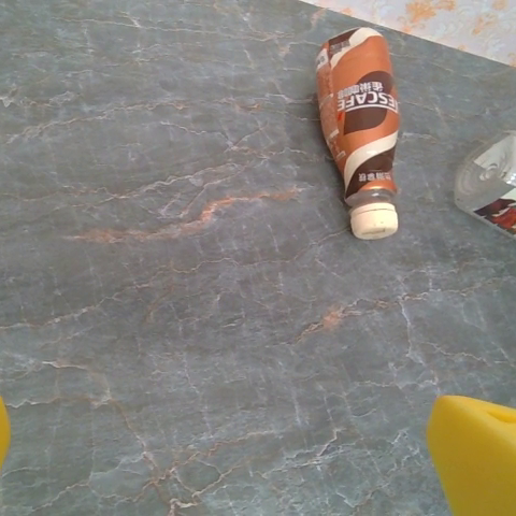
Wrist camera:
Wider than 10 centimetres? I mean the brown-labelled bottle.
No
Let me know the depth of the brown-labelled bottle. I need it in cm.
31.3 centimetres
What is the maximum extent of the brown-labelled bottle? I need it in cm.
16.9 centimetres
